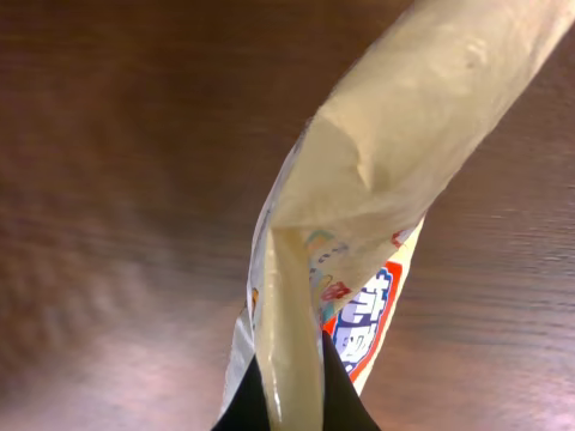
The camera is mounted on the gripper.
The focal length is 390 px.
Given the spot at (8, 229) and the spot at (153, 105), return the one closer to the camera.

the spot at (153, 105)

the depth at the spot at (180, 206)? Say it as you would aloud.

twenty-one centimetres

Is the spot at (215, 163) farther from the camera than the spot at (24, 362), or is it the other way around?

the spot at (24, 362)

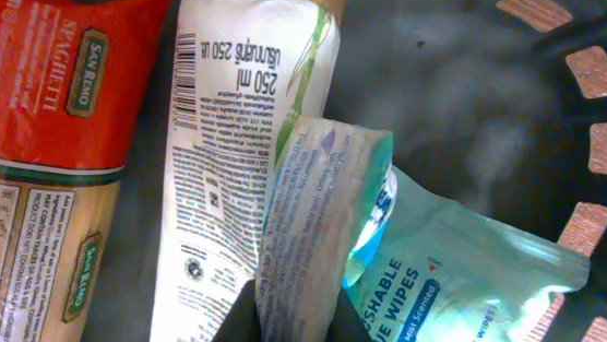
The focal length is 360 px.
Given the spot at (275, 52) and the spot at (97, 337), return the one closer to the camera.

the spot at (275, 52)

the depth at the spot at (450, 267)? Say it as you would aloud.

ten centimetres

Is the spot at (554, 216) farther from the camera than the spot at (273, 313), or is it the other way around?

the spot at (554, 216)

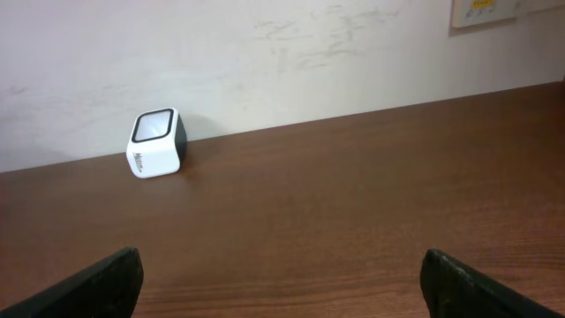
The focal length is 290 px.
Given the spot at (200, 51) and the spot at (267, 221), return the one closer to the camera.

the spot at (267, 221)

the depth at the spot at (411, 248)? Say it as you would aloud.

thirty centimetres

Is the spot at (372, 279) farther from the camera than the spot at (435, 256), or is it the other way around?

the spot at (372, 279)

